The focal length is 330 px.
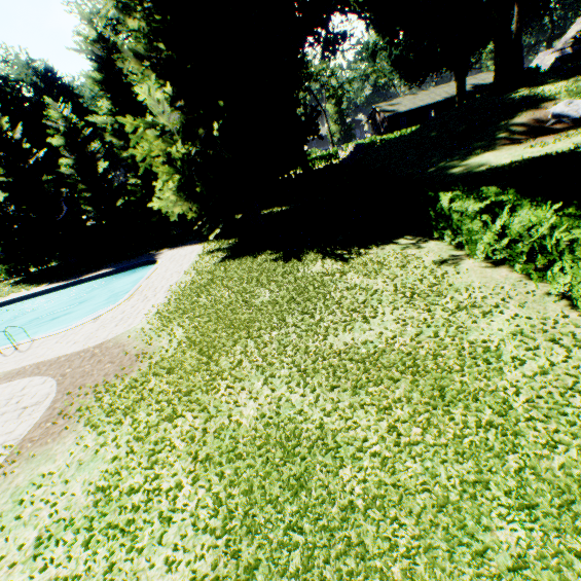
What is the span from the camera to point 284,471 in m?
4.95

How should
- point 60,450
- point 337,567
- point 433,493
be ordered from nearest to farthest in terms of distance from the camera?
point 337,567, point 433,493, point 60,450

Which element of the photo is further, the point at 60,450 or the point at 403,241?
the point at 403,241

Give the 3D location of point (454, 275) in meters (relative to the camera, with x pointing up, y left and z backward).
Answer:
(0.42, -4.61, -9.23)

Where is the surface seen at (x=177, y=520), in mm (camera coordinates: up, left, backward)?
(-3419, 1674, -4789)

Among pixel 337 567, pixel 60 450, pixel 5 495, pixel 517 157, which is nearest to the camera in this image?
pixel 337 567

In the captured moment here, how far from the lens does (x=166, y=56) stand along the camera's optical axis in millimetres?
19045

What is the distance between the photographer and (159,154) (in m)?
19.6

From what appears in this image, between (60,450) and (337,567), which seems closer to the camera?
(337,567)

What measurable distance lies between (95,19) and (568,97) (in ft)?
119

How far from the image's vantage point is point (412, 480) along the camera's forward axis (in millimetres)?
4361

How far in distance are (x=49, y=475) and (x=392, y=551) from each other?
6506 millimetres

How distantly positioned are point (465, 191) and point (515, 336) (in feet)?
20.4

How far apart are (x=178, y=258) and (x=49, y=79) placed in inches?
1509

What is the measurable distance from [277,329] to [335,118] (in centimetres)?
8180

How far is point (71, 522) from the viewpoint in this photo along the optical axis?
5.18 meters

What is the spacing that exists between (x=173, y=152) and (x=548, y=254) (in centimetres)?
1469

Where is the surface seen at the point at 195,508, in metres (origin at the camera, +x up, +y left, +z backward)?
(-3.27, 1.42, -4.85)

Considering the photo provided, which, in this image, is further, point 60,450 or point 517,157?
point 517,157

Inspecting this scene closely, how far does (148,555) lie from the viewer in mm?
4438

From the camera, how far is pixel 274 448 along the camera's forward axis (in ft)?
18.0

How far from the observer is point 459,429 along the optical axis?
4.84 m

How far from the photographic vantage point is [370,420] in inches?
216
